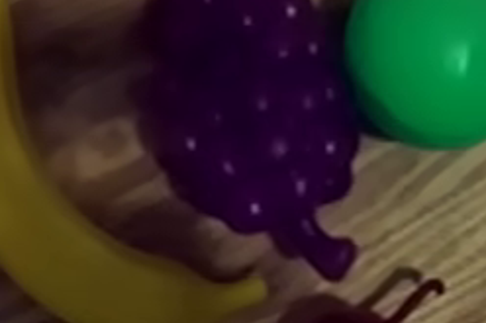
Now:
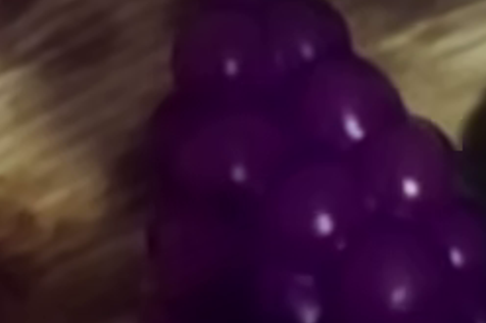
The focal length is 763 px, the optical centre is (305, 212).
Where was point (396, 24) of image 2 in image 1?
out of view
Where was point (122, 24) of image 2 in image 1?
out of view
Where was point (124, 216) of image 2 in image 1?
[130, 55]
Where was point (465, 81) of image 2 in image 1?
out of view
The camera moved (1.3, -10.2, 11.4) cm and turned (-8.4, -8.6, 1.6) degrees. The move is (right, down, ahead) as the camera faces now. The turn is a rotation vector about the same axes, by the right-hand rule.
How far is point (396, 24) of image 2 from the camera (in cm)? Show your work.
In image 1: out of view, so can't triangulate
Depth ~ 15.7 cm
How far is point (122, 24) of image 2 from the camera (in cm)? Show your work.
In image 1: out of view, so can't triangulate
Depth ~ 15.6 cm
